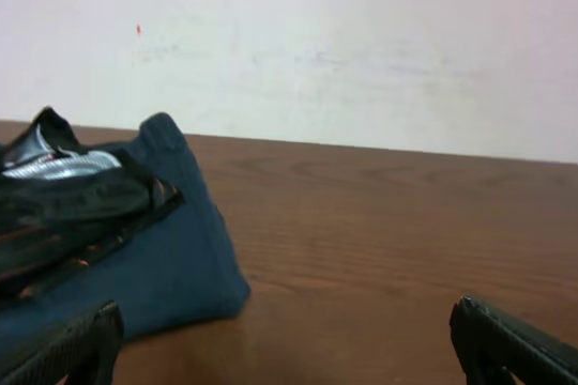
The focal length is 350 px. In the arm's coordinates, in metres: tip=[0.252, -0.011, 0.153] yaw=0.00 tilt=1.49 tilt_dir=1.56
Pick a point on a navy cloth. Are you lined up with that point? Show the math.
Navy cloth: pixel (170, 277)
Where the gripper would land, going straight down: below the image
Gap right in the image: about -0.072 m
Gap up in the image: about 0.121 m
Image right, in the arm's axes = (cos(yaw), sin(yaw)) = (cos(0.00), sin(0.00)) = (1.000, 0.000)
Image up, in the arm's axes = (-sin(yaw), cos(yaw)) = (0.000, 1.000)
Move = gap right * image right + gap up * image up = -0.072 * (1.000, 0.000) + 0.121 * (0.000, 1.000) = (-0.072, 0.121) m
Goal = tip + move = (0.252, -0.011) + (-0.072, 0.121) = (0.180, 0.110) m
Length of the move = sqrt((-0.072)^2 + 0.121^2) = 0.141 m
Lined up (within 0.02 m)? 0.141 >= 0.02, so no
